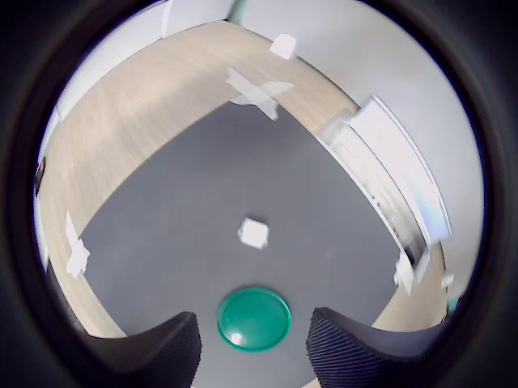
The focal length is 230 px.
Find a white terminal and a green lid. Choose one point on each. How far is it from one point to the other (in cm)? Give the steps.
White terminal: pixel (254, 232), depth ~ 24.6 cm
Green lid: pixel (254, 315), depth ~ 22.8 cm
Offset in the image plane ~ 9.6 cm
Depth offset = 24.6 - 22.8 = 1.8 cm
Distance = sqrt(offset in the image plane**2 + depth offset**2) = sqrt(9.6**2 + 1.8**2) = 9.8 cm
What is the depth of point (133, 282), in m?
0.21
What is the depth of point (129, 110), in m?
0.26
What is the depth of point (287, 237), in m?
0.26
